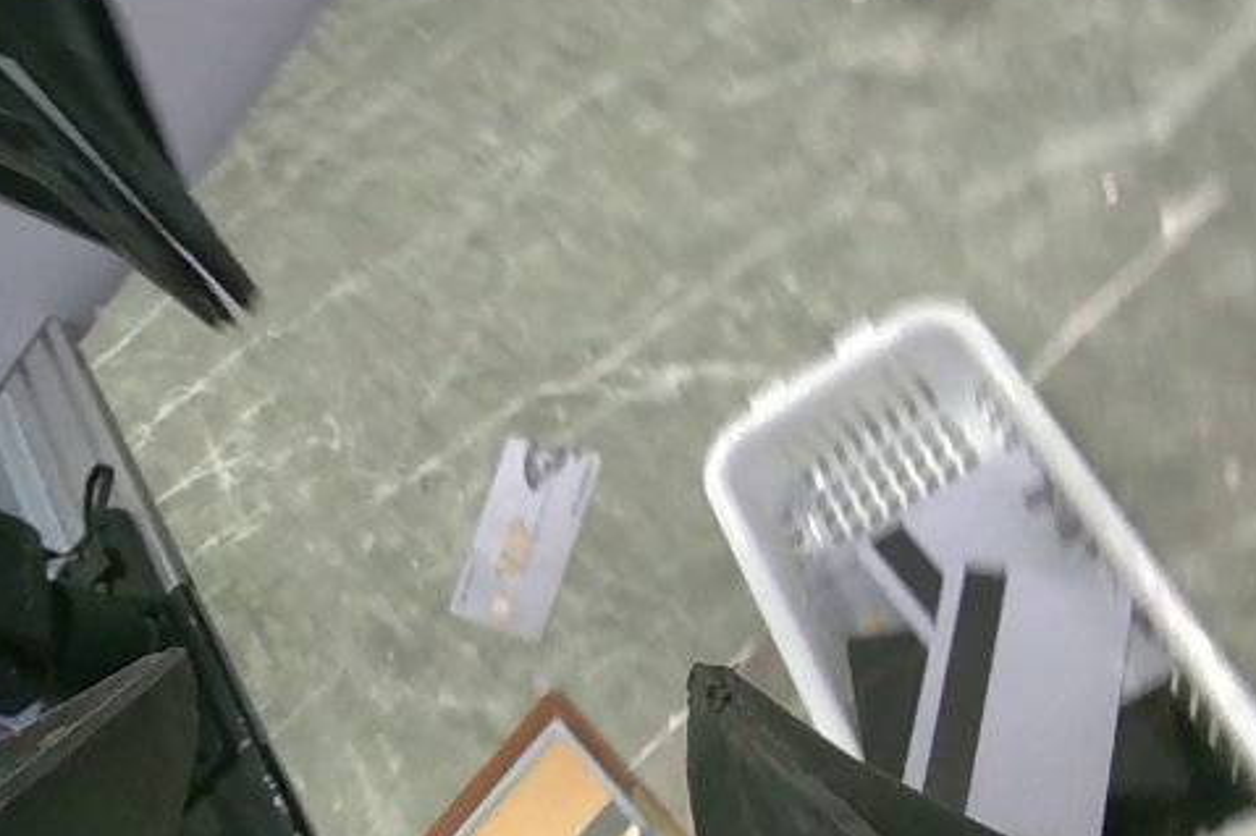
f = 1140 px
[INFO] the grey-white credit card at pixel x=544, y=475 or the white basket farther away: The grey-white credit card.
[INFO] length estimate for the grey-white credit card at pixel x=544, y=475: 8.4 cm.
